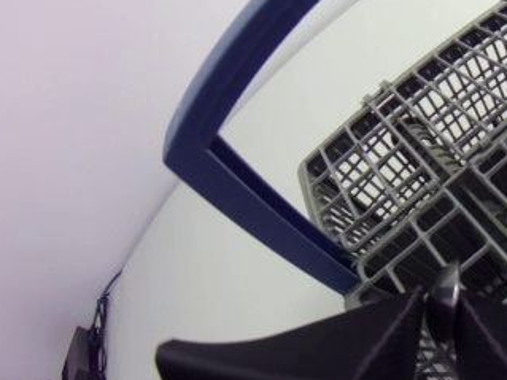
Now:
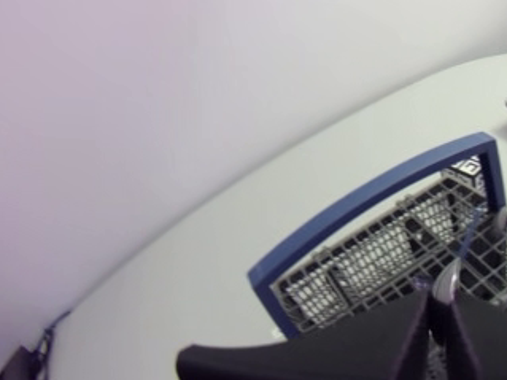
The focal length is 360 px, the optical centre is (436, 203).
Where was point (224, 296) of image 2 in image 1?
hidden
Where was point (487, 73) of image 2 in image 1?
out of view
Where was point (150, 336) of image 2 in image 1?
[192, 286]
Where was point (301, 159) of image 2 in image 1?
[351, 26]
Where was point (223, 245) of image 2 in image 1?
[265, 149]
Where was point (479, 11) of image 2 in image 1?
out of view
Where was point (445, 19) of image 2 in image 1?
out of view
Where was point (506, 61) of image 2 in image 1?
out of view
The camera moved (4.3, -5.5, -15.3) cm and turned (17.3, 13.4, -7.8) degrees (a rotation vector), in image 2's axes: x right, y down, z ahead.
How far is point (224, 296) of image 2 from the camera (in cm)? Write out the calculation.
In image 1: hidden, so can't triangulate
Depth: about 45.3 cm
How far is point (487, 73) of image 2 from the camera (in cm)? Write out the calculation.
In image 1: out of view, so can't triangulate
Depth: about 81.5 cm
